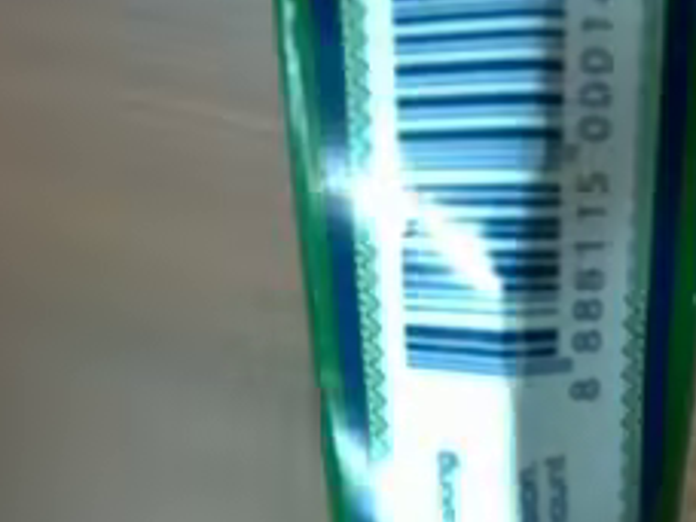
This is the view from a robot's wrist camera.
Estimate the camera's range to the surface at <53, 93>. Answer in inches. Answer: approx. 8.2in
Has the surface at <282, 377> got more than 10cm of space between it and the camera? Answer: yes
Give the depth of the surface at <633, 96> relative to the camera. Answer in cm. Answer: approx. 5.3cm
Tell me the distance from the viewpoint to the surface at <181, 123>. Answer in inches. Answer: approx. 7.5in
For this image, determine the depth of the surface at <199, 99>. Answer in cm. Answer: approx. 18.8cm
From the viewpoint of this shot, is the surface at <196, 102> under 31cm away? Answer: yes
